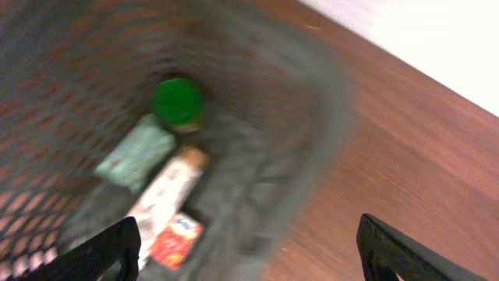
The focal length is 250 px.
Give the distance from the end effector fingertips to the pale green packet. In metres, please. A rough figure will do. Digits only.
0.37
